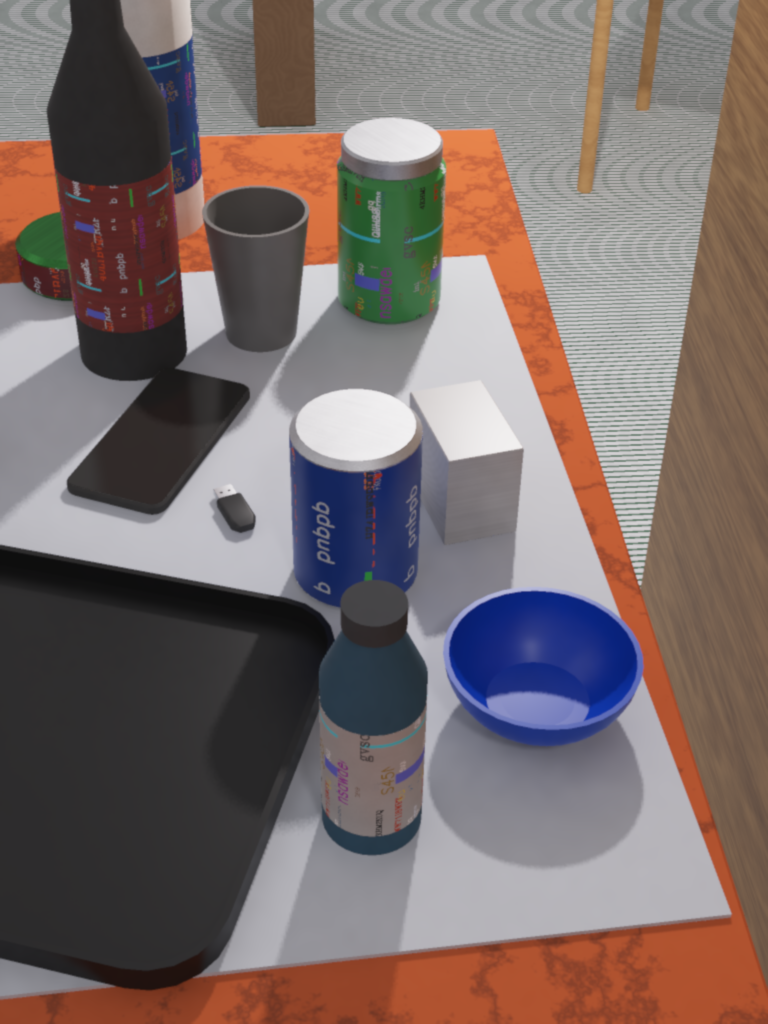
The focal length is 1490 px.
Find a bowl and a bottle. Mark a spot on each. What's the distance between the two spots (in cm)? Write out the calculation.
Bowl: pixel (542, 665), depth ≈ 82.7 cm
Bottle: pixel (372, 723), depth ≈ 67.0 cm
Difference across the image ≈ 9.4 cm
Depth difference = 82.7 − 67.0 = 15.7 cm
Total distance = √(difference across the image² + depth difference²) = √(9.4² + 15.7²) = 18.3 cm
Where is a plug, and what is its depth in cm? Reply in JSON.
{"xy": [234, 509], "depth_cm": 92.0}
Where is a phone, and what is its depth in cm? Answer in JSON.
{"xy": [159, 441], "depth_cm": 97.3}
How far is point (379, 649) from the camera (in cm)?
65.7
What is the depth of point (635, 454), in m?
2.098
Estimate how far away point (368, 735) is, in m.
0.675
